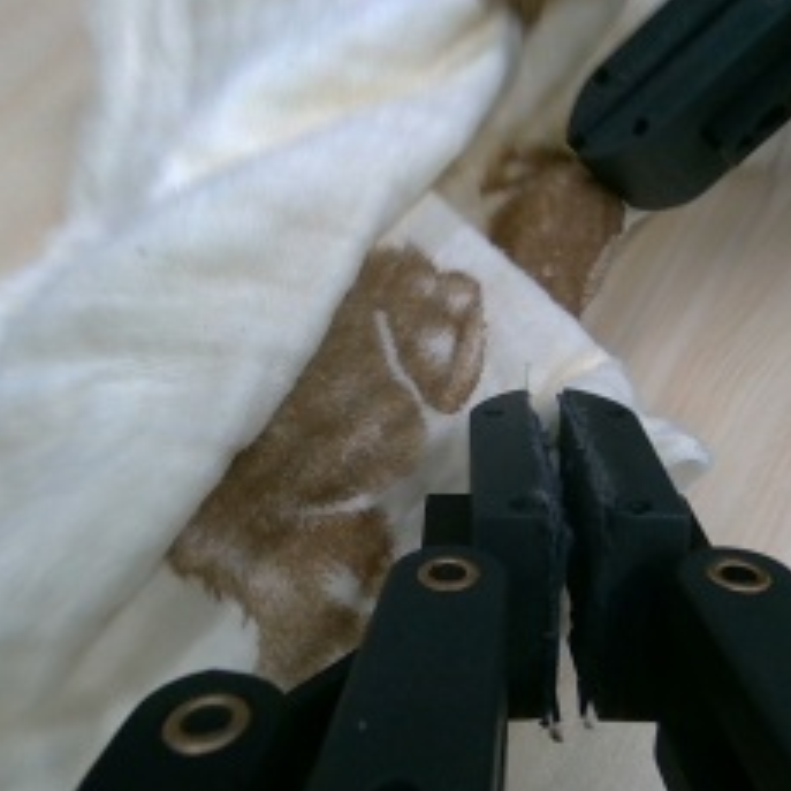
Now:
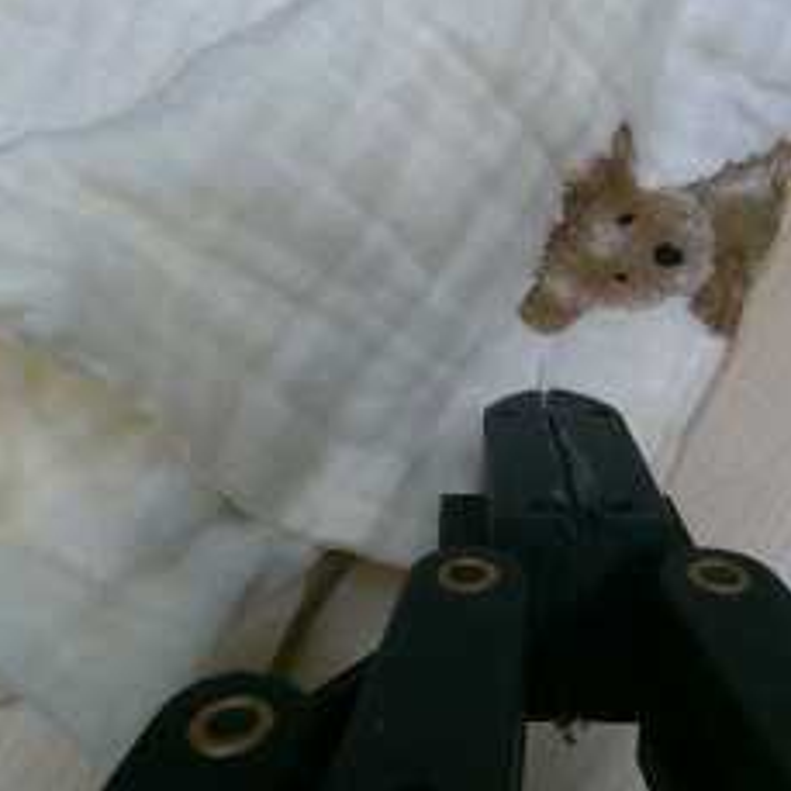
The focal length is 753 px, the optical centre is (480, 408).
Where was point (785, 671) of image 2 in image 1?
on the gripper
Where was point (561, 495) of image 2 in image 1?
on the gripper
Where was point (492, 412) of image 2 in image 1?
on the gripper
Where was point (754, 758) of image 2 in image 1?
on the gripper
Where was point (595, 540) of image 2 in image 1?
on the gripper
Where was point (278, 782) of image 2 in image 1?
on the gripper
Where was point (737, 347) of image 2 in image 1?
hidden
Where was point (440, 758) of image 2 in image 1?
on the gripper
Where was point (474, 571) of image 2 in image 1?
on the gripper
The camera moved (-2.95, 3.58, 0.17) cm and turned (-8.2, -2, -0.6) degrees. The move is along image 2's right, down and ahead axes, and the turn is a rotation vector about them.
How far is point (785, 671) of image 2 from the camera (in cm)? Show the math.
Same point in image 1: it moves with the camera, so can't triangulate
Depth ≈ 5.8 cm
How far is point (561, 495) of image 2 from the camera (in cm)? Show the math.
Same point in image 1: it moves with the camera, so can't triangulate
Depth ≈ 8.0 cm
